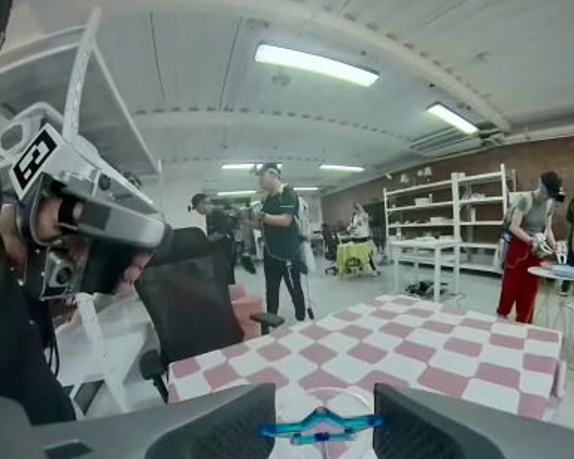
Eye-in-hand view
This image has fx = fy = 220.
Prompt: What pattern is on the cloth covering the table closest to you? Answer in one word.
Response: Checkered

Prompt: Tell me if point <373, 85> is farther away than the red-and-white checked tablecloth located at <445, 358>. True or false?
Response: true

Prompt: Looking at this photo, what's the depth of point <203, 167> (feet)? Number only.
Response: 17.7

Prompt: Please report how much more distance separates the camera from point <188, 82> than from point <340, 319>. In feet, please. Number only.
Response: 6.0

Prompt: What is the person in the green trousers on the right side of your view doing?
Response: The trousers are red; they're working at a table.

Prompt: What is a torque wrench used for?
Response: Tightening bolts to a set torque

Prompt: What depth does the camera see point <221, 386> at (feet)? Number only.
Response: 1.3

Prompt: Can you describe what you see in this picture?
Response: A bright workshop-like room with several people wearing headgear, white shelves, a black office chair, and a cloth-covered table in front of a gripper holding something shiny and blue.

